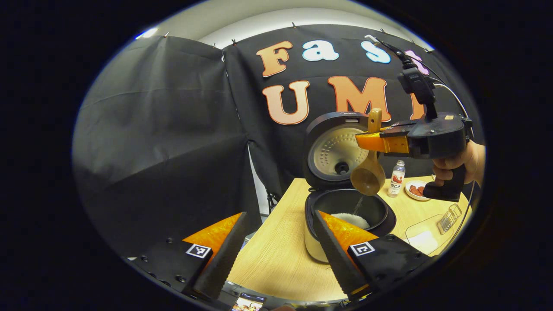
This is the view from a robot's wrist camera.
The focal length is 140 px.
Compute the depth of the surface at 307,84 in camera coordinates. 27.5 inches
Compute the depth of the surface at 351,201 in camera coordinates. 15.1 inches
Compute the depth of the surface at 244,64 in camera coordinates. 32.5 inches
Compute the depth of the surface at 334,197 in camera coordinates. 15.5 inches
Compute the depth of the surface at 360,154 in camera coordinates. 13.3 inches
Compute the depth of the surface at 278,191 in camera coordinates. 45.8 inches
